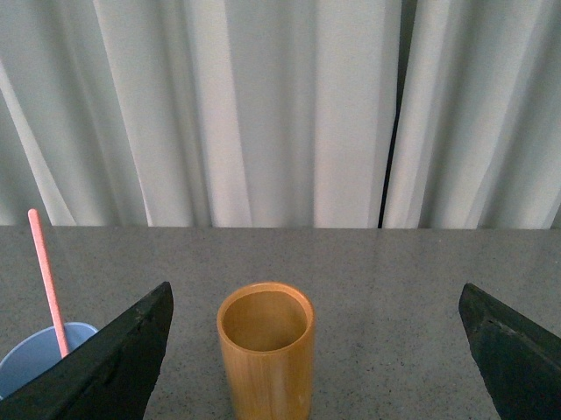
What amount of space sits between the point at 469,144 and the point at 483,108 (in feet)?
0.194

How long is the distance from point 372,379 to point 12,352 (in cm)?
33.6

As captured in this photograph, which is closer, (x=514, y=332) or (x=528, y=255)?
(x=514, y=332)

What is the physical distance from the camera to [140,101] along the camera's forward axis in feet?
1.739

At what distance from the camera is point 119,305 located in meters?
0.475

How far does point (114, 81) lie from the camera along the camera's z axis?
512 millimetres

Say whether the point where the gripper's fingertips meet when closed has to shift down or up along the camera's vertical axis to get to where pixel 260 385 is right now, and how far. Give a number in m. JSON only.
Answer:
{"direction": "down", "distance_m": 0.112}

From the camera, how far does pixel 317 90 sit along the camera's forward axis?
0.526 m

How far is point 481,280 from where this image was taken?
20.20 inches

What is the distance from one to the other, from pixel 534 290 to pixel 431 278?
13.9cm

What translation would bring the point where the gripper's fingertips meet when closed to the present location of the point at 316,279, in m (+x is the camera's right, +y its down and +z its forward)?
(0.045, 0.074, 0.417)

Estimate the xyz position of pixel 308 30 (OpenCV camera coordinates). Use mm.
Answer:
(41, -271, 509)

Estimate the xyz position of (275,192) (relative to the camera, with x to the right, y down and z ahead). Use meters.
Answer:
(-0.010, -0.040, 0.621)

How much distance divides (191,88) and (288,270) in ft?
1.076

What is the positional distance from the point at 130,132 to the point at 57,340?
35.0 cm

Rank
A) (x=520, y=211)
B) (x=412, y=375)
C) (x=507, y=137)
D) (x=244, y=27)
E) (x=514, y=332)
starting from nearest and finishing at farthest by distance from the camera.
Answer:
1. (x=514, y=332)
2. (x=412, y=375)
3. (x=244, y=27)
4. (x=507, y=137)
5. (x=520, y=211)

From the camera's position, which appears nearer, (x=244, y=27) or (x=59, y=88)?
(x=244, y=27)

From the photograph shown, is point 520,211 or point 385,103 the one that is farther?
point 520,211

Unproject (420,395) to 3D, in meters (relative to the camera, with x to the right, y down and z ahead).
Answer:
(0.143, 0.187, 0.355)

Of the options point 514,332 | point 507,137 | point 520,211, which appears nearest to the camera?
point 514,332

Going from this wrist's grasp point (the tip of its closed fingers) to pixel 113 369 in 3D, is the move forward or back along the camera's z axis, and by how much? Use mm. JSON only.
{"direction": "back", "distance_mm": 29}

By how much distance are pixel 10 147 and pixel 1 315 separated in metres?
0.303

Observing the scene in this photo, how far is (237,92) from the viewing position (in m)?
0.510

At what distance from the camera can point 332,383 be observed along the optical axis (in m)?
0.370

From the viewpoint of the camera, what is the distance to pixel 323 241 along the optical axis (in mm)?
602

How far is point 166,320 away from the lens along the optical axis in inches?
3.78

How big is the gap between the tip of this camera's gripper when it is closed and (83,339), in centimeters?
29.1
